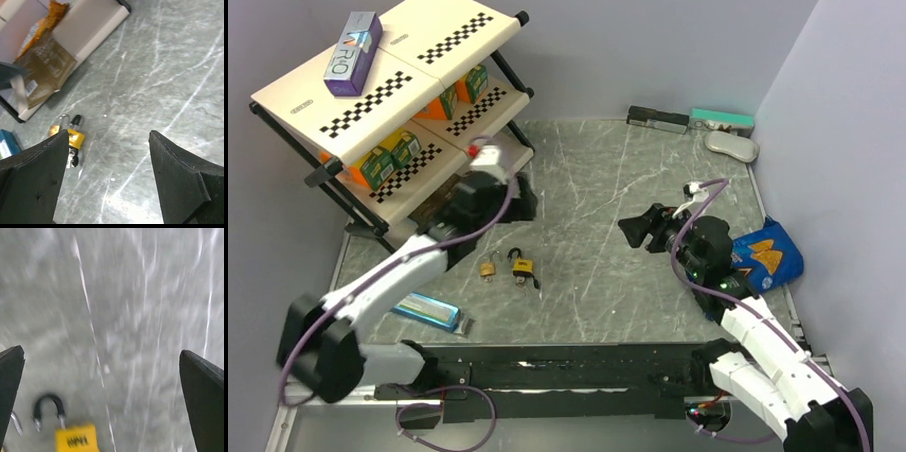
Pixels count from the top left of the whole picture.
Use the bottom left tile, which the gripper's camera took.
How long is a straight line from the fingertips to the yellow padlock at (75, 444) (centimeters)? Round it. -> 18
